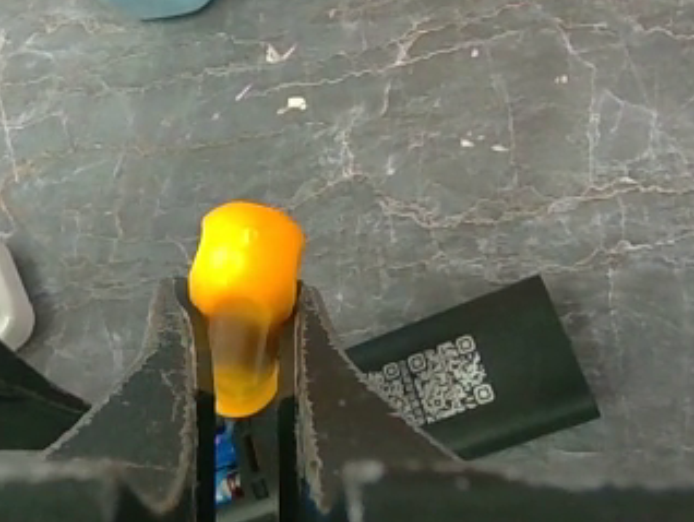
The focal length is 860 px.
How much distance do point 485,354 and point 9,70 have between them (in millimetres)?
248

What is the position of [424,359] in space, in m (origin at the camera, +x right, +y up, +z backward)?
(0.020, -0.026, -0.235)

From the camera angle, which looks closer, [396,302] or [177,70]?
[396,302]

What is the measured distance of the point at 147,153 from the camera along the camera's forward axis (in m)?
0.313

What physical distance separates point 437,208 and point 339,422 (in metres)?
0.174

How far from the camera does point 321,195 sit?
0.918ft

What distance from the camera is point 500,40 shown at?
277 mm

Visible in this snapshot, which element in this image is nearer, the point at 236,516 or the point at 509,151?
the point at 236,516

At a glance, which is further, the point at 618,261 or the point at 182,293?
the point at 618,261

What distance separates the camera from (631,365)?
230 mm

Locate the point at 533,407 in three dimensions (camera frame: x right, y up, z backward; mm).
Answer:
(46, -36, -221)

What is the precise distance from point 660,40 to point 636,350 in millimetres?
95

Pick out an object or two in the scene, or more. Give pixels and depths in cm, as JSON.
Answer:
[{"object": "orange-handled screwdriver", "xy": [247, 289], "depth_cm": 11.7}]

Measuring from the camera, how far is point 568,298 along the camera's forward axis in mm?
242

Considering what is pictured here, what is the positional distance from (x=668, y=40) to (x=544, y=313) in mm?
95

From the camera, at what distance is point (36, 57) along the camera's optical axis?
35.4cm

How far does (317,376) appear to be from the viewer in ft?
0.365

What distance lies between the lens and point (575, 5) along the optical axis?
273mm
